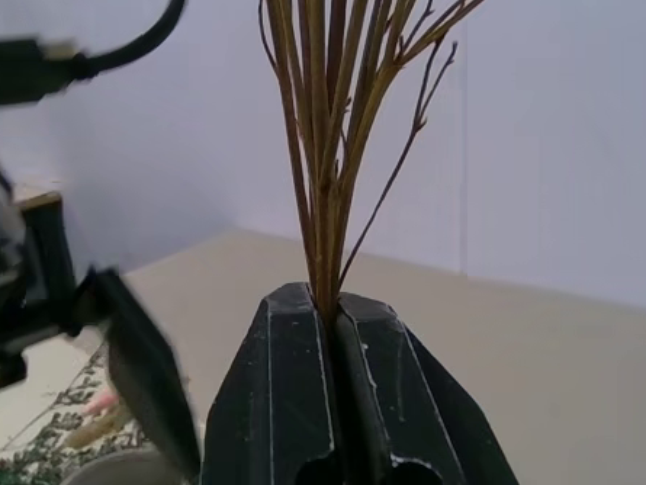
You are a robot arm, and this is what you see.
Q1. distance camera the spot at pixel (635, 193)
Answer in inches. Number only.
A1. 23.9

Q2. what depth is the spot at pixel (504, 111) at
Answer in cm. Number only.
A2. 66.7

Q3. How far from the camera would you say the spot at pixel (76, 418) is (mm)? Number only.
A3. 423

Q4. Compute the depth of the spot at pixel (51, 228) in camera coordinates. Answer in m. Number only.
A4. 0.181

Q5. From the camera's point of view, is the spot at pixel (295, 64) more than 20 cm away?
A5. No.

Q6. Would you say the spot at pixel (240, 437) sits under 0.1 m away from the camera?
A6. Yes.

